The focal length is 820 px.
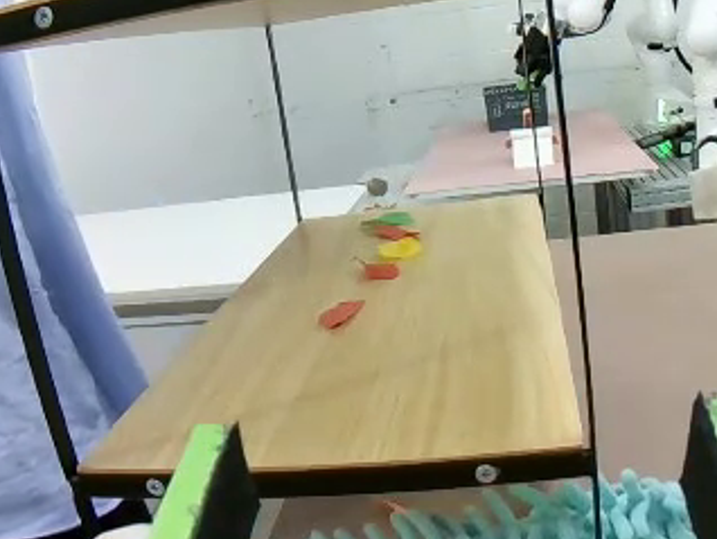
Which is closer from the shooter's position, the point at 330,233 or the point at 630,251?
the point at 330,233

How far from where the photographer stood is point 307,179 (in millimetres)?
3704

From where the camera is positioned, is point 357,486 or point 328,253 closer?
point 357,486

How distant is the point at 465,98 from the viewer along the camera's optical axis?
3.519 m

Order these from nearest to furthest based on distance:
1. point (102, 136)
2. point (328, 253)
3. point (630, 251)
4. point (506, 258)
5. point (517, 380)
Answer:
point (517, 380) < point (506, 258) < point (328, 253) < point (630, 251) < point (102, 136)

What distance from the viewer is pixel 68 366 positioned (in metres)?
0.613

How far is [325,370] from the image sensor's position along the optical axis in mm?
380

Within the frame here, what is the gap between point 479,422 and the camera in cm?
30.8

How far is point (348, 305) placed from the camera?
0.454 meters

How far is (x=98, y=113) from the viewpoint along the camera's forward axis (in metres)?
2.231

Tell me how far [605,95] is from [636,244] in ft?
8.402

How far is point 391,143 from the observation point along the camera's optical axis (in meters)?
3.611

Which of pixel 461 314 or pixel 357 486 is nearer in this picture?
pixel 357 486

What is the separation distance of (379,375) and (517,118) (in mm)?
2247

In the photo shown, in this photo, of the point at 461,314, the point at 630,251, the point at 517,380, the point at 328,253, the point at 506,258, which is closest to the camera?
the point at 517,380

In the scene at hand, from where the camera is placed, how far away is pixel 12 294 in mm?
295

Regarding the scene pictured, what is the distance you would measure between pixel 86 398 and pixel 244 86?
294.8 cm

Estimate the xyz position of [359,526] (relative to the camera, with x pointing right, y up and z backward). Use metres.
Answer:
(0.000, -0.172, -0.529)

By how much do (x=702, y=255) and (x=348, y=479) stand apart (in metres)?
0.745

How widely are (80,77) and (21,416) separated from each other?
5.976 feet

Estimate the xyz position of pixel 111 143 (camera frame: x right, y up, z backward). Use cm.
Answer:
(-72.2, 35.6, -228.6)

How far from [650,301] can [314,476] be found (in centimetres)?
59.9

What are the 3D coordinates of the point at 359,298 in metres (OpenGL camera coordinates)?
(0.001, -0.017, -0.468)
